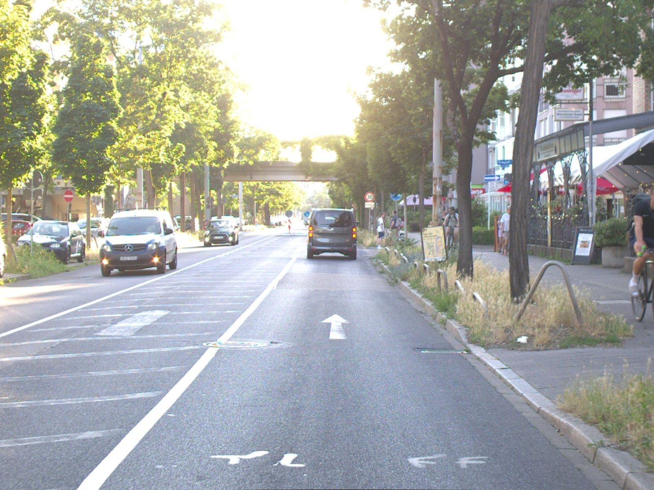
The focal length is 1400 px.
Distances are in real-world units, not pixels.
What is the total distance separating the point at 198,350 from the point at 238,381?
10.0 feet

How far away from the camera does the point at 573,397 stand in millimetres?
11132

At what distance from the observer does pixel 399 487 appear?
8.03m

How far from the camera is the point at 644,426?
933cm

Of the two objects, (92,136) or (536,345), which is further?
(92,136)

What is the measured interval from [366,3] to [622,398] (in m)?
20.6

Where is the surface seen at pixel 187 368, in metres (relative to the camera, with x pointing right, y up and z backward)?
(-1.42, -1.26, -14.30)

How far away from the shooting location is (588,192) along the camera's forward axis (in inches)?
1548

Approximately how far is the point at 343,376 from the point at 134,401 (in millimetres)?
2699

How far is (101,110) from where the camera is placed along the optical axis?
172ft

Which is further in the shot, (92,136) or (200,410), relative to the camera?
(92,136)

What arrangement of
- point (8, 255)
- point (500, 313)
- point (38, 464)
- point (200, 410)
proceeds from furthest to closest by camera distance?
point (8, 255) → point (500, 313) → point (200, 410) → point (38, 464)

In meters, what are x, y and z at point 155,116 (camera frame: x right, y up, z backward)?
(-7.96, 5.96, -65.14)

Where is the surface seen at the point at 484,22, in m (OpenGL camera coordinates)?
(3.45, 4.85, -30.62)

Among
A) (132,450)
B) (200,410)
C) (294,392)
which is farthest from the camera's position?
(294,392)

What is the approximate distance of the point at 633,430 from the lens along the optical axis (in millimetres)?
9374

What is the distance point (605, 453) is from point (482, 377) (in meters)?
4.96

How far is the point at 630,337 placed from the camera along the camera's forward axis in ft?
55.4

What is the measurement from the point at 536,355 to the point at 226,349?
361cm

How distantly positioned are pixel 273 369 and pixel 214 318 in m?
7.10

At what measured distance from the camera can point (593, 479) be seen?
27.5 ft

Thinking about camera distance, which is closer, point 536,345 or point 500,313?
point 536,345

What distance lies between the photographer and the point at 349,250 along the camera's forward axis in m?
51.4
